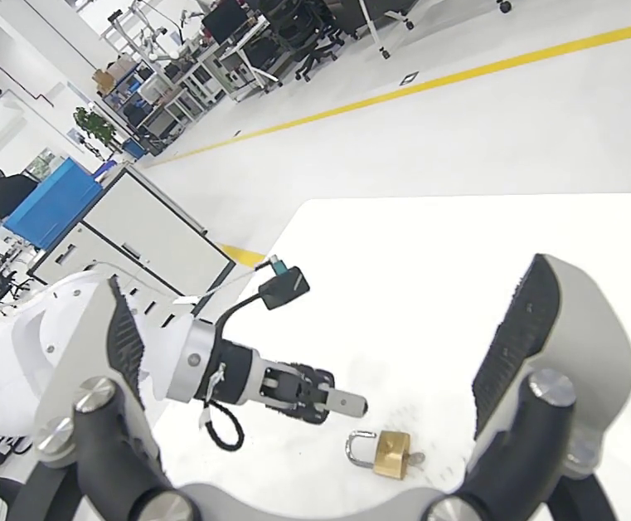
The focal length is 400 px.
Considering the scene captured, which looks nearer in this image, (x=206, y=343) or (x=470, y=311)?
(x=206, y=343)

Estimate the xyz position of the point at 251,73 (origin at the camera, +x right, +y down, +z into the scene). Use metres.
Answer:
(-0.795, -2.468, 5.129)

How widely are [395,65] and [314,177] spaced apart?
3.790 feet

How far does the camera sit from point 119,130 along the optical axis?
6189 mm

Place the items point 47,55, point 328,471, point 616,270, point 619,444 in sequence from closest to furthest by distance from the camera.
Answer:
point 619,444 < point 616,270 < point 328,471 < point 47,55

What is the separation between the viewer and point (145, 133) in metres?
6.25

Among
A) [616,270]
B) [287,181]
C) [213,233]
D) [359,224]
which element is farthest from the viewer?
[213,233]

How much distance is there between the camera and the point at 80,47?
5.02 metres

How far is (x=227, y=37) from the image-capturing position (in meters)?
5.04

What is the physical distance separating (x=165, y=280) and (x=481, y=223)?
7.699ft

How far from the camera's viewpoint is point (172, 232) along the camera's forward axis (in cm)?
254.6

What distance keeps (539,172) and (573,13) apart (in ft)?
3.79

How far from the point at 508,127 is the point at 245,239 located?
1.83 metres

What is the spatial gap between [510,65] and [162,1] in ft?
20.02

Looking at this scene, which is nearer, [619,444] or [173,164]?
[619,444]

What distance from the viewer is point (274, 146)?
12.090ft

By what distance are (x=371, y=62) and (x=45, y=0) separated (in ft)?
14.63

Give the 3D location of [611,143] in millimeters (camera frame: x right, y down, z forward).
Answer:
(1053, -414, 1390)

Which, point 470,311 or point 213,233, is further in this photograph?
point 213,233

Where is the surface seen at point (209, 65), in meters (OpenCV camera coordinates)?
(-1.491, -2.826, 5.600)

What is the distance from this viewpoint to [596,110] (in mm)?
1521

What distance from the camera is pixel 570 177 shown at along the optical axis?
1.42 m

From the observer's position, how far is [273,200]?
2985mm
